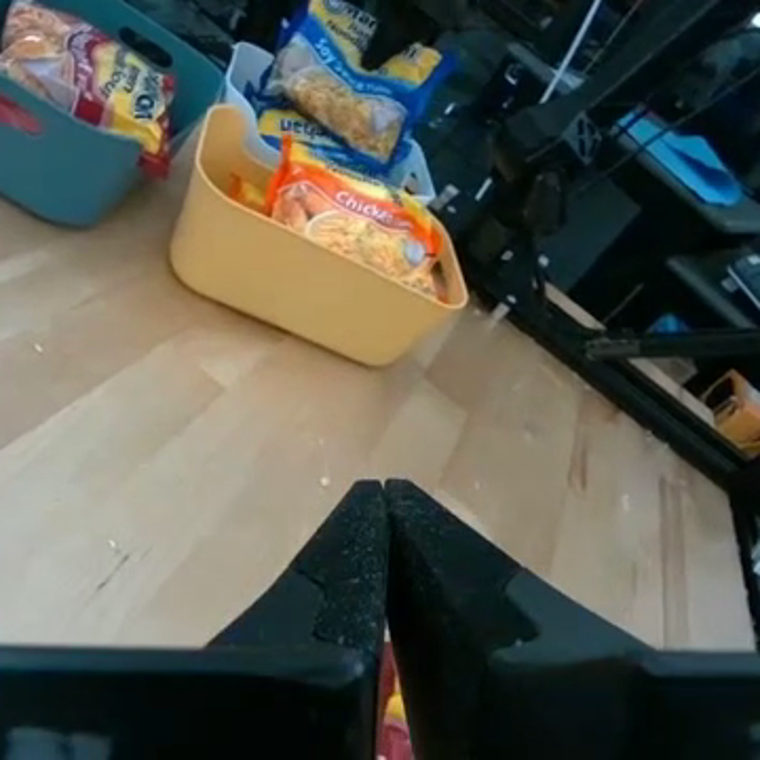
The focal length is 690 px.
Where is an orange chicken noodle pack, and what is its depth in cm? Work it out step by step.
Pixel: (343, 210)
Endpoints: (275, 175), (436, 256)
Size in the image = √((436 − 275)² + (256 − 175)²) = 180 px
Real size ≈ 12.8 cm
Depth = focal length × real size ÷ size in the image = 690 × 12.8 ÷ 180 = 49.1 cm
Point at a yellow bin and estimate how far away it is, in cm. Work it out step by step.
Pixel: (245, 262)
Endpoints: (190, 185), (434, 328)
Size in the image = √((434 − 190)² + (328 − 185)²) = 283 px
Real size ≈ 18.9 cm
Depth = focal length × real size ÷ size in the image = 690 × 18.9 ÷ 283 = 46.1 cm
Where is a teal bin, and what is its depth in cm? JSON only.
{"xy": [58, 165], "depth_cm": 40.1}
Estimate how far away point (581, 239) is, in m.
1.115
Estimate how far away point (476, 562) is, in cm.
7.5
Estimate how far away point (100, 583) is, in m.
0.291
